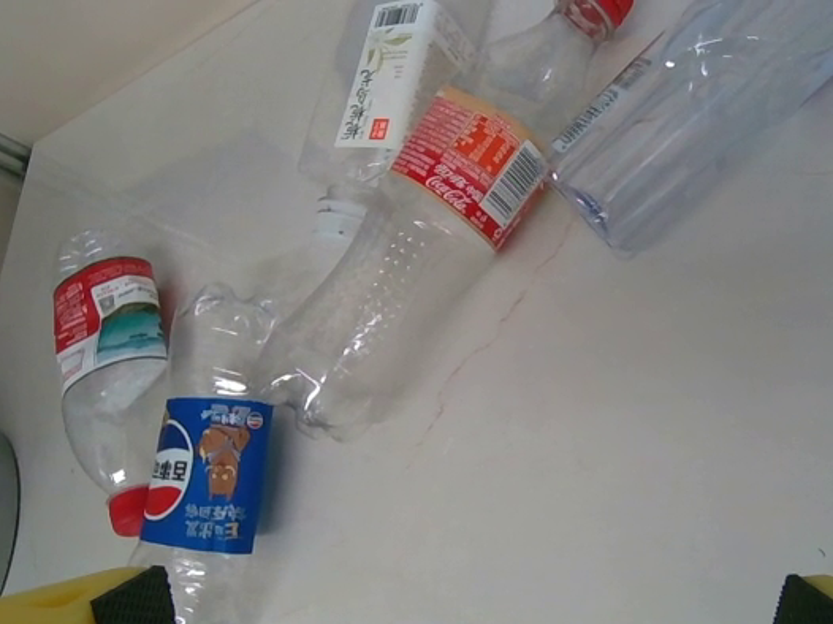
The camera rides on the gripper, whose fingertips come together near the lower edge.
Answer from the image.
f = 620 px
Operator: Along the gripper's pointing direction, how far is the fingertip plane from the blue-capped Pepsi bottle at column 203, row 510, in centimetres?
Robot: About 17.1 cm
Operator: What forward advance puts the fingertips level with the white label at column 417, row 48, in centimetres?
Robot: About 27.2 cm
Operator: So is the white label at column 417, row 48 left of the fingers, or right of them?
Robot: Left
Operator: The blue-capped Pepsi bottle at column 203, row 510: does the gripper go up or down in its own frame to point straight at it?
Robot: Down
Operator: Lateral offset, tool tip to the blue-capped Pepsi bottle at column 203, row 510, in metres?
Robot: Left 0.131 m
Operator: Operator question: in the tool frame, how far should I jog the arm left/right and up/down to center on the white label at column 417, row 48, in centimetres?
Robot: Left 2.8 cm, up 8.1 cm
